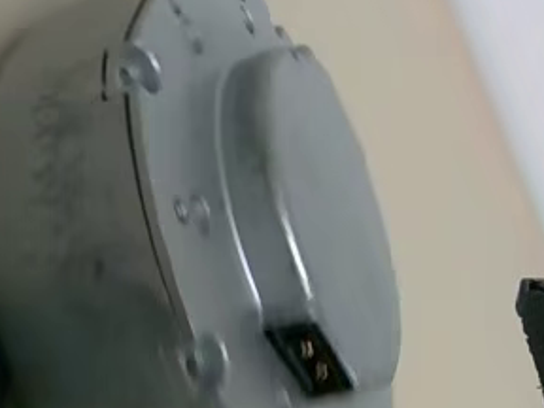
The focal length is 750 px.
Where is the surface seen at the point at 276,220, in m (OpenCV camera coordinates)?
(0.000, 0.002, 0.091)

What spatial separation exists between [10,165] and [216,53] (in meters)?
0.033

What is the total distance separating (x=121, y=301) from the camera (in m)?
0.081

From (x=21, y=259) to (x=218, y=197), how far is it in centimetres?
2.5

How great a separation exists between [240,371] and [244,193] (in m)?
0.022

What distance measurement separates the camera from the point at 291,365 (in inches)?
3.70

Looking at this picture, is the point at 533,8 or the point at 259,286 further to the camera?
the point at 533,8

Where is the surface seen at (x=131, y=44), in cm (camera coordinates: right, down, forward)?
(-1.6, -1.8, 8.6)

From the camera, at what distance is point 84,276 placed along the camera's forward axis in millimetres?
82

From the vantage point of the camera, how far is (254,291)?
92 millimetres

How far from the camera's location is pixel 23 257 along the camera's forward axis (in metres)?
0.086

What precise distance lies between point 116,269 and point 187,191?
12 millimetres

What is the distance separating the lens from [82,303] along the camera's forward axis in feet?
0.273

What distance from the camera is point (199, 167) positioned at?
89 millimetres

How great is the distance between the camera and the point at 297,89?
108mm

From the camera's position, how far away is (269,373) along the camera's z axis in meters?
0.090

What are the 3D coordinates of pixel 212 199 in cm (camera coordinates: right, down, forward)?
(-0.7, -0.1, 9.0)

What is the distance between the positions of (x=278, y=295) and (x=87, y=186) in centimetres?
2.6
